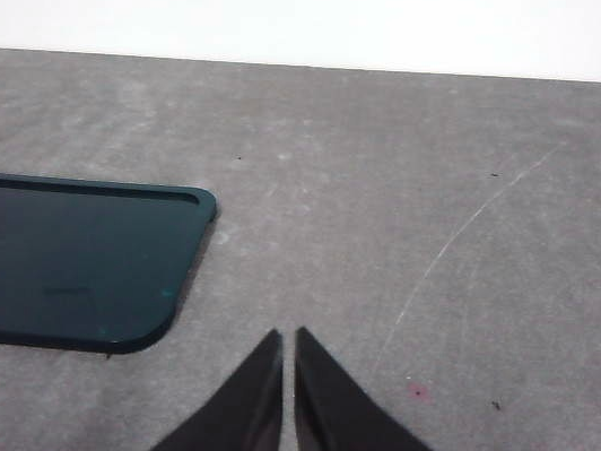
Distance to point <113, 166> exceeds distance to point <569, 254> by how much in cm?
around 7.8cm
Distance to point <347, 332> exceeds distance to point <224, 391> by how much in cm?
around 19.5cm
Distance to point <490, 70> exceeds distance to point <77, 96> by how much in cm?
around 10.3cm
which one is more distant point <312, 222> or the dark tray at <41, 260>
point <312, 222>
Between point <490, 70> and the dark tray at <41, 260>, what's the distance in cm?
around 58.3cm
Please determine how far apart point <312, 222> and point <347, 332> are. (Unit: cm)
around 11.3cm
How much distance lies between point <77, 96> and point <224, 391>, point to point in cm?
around 55.9cm
